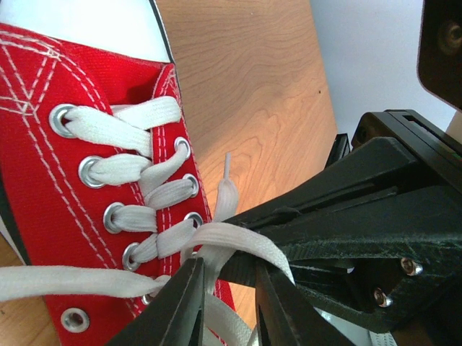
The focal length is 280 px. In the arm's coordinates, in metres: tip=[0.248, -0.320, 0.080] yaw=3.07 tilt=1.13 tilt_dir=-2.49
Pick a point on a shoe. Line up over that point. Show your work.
Shoe: at (103, 189)
Where the gripper would land: (230, 276)
Offset right in the image: about -0.034 m
Offset up in the image: about 0.027 m
Image right, in the arm's axes = (cos(yaw), sin(yaw)) = (cos(3.07), sin(3.07)) = (-0.997, 0.072)
Image up, in the arm's axes = (-sin(yaw), cos(yaw)) = (-0.072, -0.997)
Move = offset right * image right + offset up * image up = -0.034 * (-0.997, 0.072) + 0.027 * (-0.072, -0.997) = (0.032, -0.029) m
Target = tip + move = (0.248, -0.320) + (0.032, -0.029) = (0.280, -0.349) m
Distance to move = sqrt(0.032^2 + (-0.029)^2) = 0.043 m
Lined up before moving (within 0.02 m)? 0.043 >= 0.02, so no
